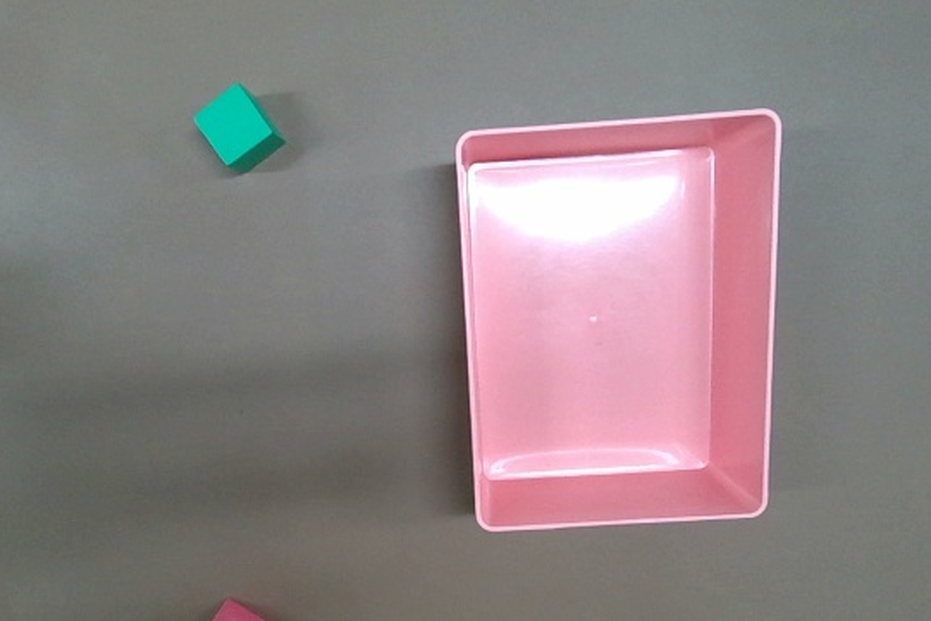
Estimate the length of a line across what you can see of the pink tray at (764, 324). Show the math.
Actual size ≈ 25.7 cm
Opposite edges: (467, 330), (773, 313)
Size in pixels = √((773 − 467)² + (330 − 313)²) = 306 px
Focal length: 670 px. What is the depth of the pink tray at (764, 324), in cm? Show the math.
Depth = focal length × actual size ÷ size in pixels = 670 × 25.7 ÷ 306 = 56.3 cm
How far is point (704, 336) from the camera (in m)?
0.619
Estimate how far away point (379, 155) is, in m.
0.597
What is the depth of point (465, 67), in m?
0.579
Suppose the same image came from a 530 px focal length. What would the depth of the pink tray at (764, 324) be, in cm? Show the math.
Depth = focal length × actual size ÷ size in pixels = 530 × 25.7 ÷ 306 = 44.5 cm
